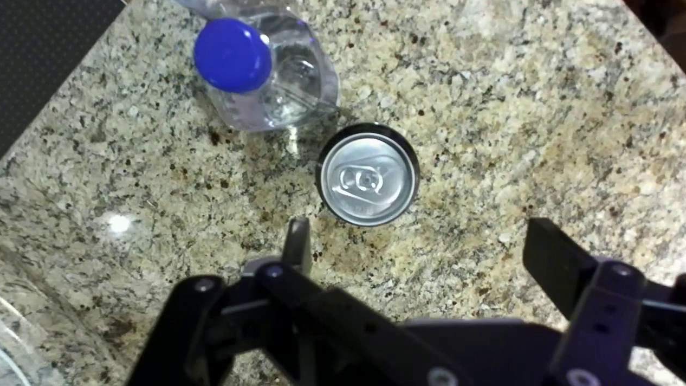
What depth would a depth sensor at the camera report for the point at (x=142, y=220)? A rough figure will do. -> The point at (x=142, y=220) sits about 15in away.
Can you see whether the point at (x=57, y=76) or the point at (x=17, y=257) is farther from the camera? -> The point at (x=57, y=76) is the more distant one.
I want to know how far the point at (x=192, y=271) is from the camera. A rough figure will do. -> Maybe 15in.
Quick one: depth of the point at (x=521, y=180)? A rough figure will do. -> It's roughly 13in from the lens.
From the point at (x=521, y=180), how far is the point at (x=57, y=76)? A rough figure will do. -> It comes to 17in.
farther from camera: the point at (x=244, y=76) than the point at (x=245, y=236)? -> no
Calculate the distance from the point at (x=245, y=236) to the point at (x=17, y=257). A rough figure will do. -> Roughly 7in.
